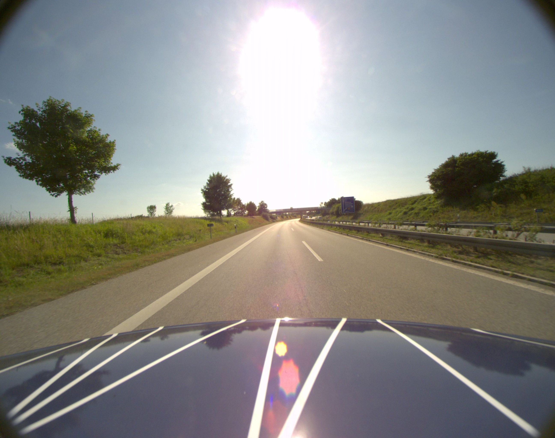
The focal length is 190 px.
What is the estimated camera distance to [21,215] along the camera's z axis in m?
9.22

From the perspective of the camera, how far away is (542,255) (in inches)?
176

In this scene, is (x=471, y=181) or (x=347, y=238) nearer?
(x=347, y=238)

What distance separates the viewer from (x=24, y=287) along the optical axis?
6.09m

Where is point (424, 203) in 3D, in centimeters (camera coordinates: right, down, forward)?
(2667, -320, 3550)

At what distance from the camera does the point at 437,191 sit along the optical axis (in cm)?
3151

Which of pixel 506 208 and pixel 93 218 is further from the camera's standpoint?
pixel 506 208

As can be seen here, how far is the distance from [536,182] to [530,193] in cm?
119

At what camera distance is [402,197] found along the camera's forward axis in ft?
153

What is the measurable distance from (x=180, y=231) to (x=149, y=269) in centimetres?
1229

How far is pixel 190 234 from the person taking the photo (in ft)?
62.8

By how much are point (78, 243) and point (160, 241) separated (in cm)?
497

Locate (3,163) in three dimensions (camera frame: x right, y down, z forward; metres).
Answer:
(-15.19, -3.22, 10.78)

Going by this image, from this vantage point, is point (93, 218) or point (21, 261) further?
point (93, 218)

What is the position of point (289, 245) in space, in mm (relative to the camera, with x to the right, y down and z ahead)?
(687, 1503, 12068)

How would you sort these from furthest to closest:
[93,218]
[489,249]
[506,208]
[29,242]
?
[506,208], [93,218], [29,242], [489,249]

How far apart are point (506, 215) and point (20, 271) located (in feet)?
117

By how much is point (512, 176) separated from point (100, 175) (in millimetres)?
42373

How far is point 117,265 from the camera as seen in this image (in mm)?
8093

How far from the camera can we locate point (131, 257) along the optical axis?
34.9ft

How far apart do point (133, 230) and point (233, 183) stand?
29805 mm

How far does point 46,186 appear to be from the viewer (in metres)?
11.0

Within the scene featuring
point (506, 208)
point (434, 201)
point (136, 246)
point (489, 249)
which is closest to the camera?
point (489, 249)
